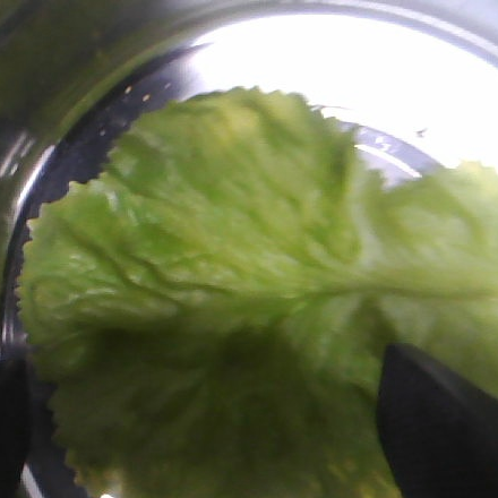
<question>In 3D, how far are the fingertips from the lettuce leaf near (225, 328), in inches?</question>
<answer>Approximately 0.6 inches.</answer>
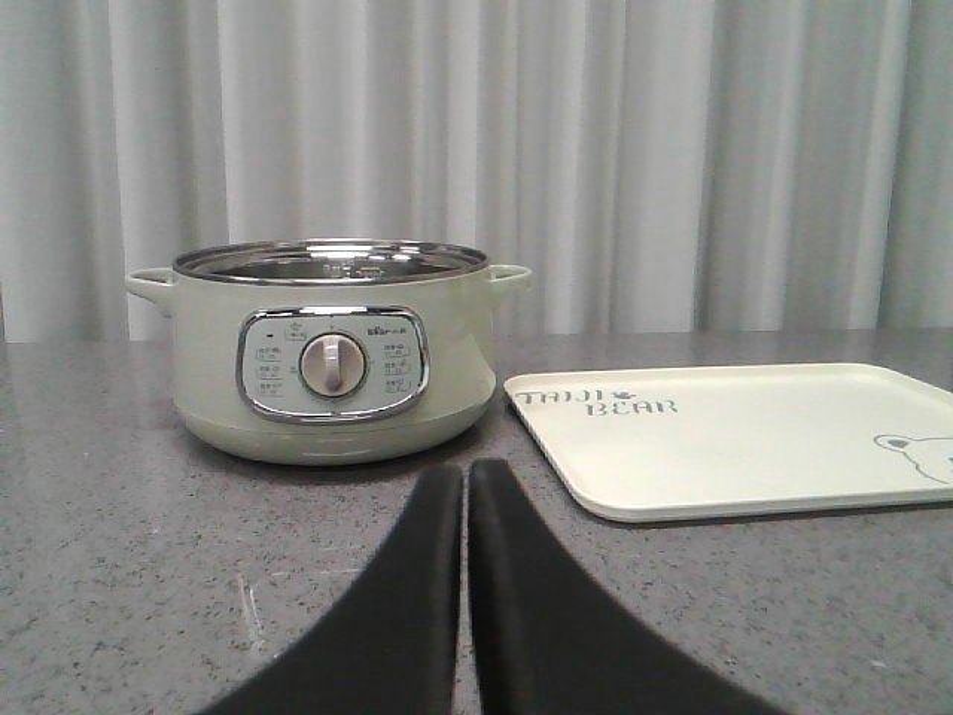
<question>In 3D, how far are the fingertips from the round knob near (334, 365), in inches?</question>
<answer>Approximately 13.0 inches.</answer>
